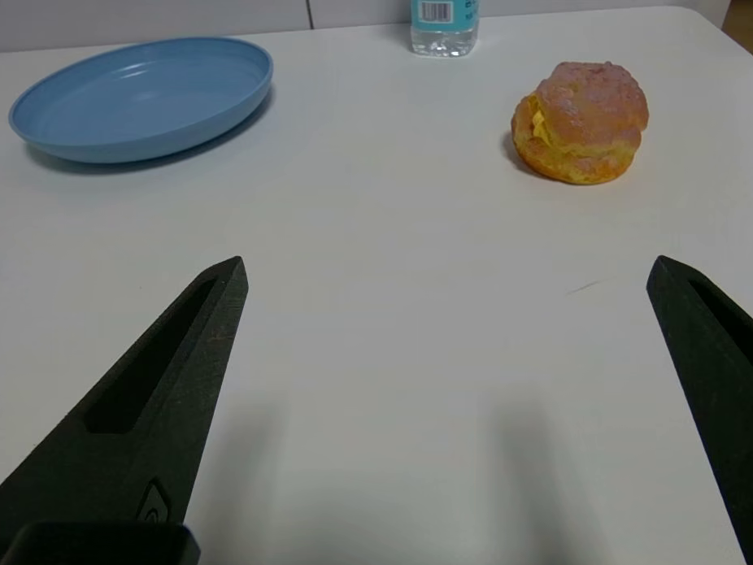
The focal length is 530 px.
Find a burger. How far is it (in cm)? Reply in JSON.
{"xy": [582, 122], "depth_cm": 29.8}
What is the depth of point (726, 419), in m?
0.09
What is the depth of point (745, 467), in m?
0.08
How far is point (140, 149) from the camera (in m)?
0.36
